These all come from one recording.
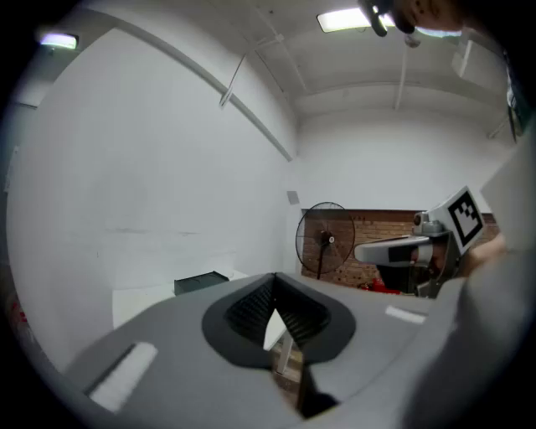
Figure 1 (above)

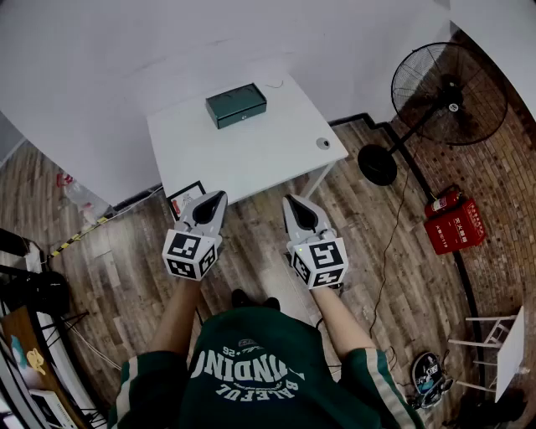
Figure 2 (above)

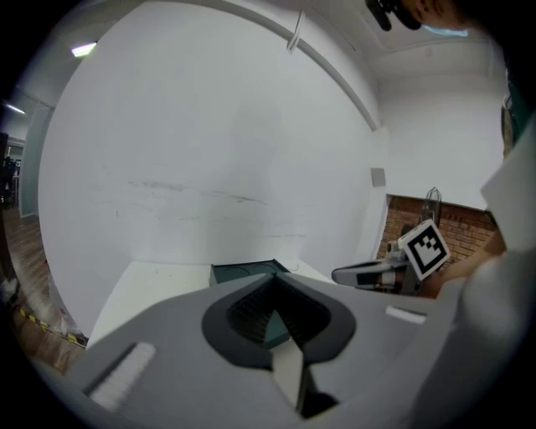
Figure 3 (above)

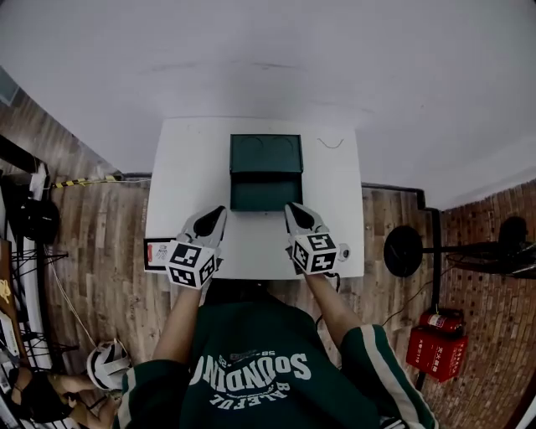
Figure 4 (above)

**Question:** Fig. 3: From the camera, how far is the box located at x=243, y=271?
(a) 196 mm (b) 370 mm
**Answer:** b

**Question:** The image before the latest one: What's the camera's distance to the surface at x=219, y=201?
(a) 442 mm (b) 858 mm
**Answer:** a

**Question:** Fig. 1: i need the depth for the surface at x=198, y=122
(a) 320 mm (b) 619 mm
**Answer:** b

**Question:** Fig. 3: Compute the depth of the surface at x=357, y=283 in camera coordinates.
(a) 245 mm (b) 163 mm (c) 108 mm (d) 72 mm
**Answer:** b

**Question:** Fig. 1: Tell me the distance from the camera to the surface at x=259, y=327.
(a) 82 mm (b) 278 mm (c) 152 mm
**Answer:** a

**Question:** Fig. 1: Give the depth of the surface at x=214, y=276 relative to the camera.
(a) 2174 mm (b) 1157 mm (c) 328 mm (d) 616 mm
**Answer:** d

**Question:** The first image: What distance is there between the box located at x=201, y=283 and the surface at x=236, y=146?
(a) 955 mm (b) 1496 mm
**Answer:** a

